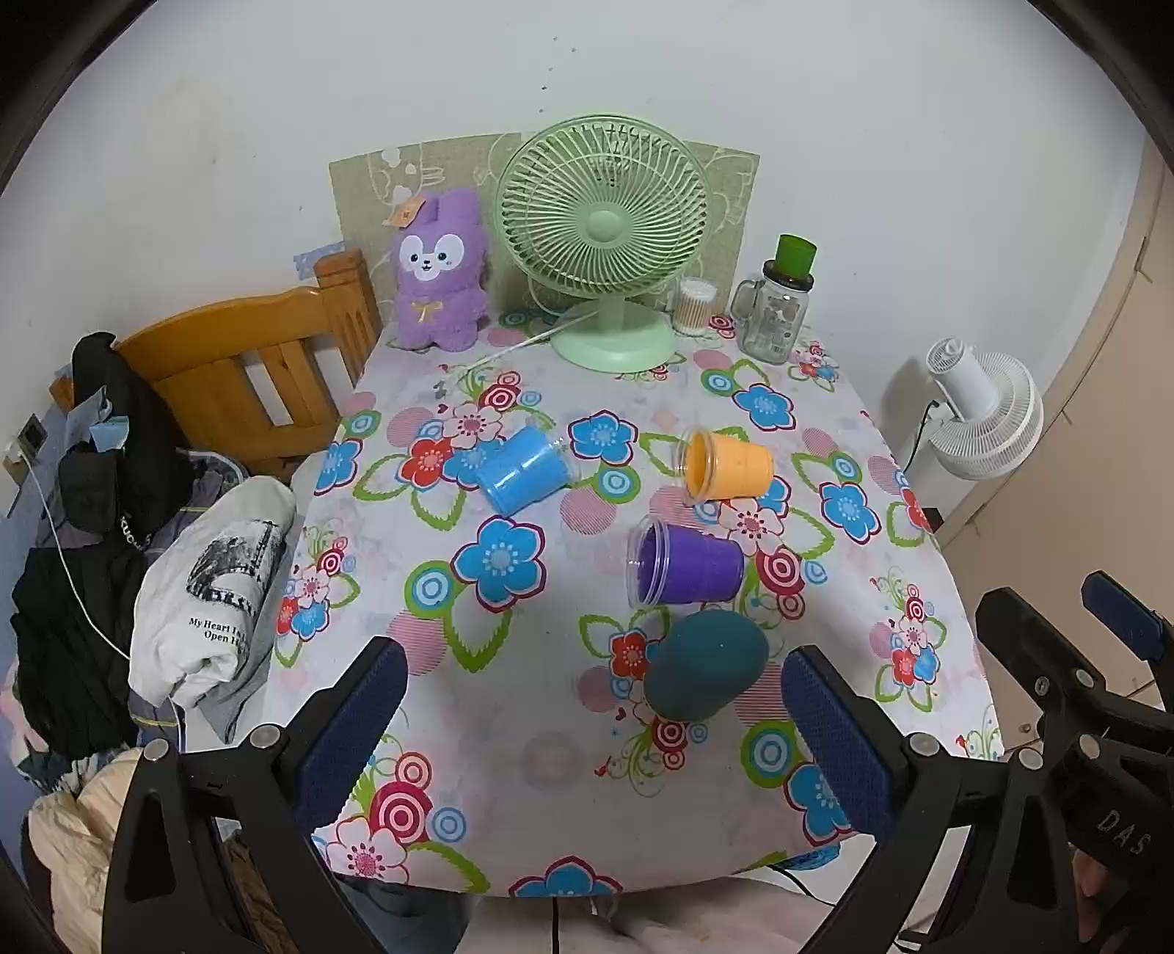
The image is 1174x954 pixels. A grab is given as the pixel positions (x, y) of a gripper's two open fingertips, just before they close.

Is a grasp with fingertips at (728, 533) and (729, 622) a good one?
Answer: Yes

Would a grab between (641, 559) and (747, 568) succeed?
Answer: Yes

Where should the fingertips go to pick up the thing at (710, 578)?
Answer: [[642, 569], [748, 572]]

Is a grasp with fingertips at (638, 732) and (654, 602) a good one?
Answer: No

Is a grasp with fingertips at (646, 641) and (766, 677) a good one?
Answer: Yes

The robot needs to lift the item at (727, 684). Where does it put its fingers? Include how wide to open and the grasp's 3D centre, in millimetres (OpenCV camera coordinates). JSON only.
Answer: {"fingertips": [[662, 621], [753, 704]], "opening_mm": 82, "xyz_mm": [74, 96, 268]}

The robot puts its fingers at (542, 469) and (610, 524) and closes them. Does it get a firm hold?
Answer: No

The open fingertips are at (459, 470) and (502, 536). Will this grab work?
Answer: No

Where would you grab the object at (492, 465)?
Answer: [[492, 448], [544, 506]]

